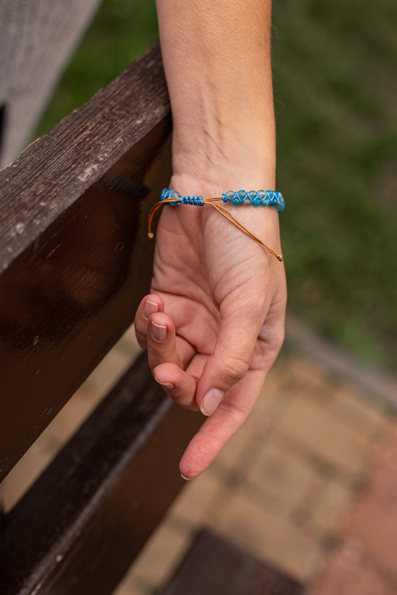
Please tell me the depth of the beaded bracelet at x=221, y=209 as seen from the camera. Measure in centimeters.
~39.4 cm
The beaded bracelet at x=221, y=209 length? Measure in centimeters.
~6.8 cm
